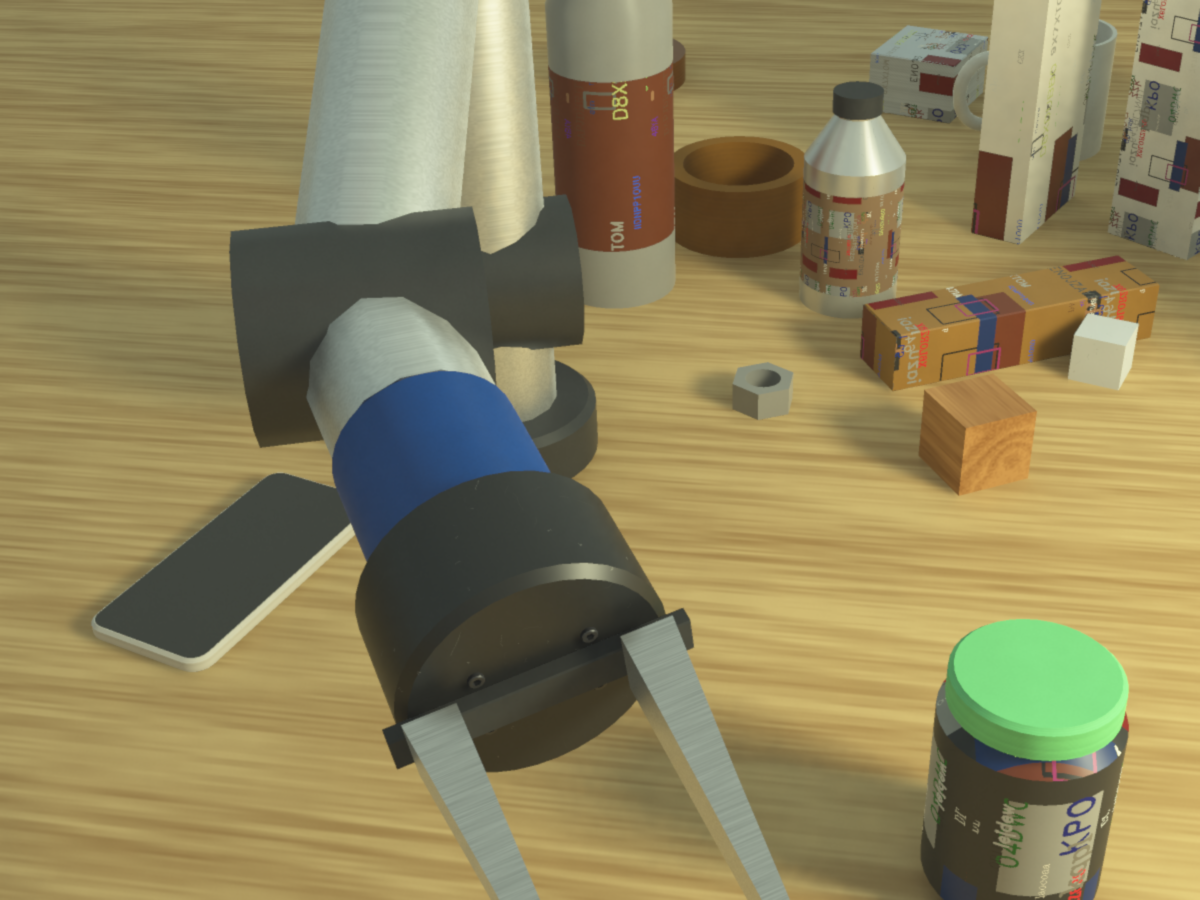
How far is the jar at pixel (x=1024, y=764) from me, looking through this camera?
53.5 centimeters
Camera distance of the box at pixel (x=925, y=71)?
123.3 centimeters
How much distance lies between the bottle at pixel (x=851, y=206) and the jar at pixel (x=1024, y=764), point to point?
47.8 centimeters
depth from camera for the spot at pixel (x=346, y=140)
56.6 centimeters
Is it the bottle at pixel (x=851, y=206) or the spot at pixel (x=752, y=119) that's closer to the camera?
The bottle at pixel (x=851, y=206)
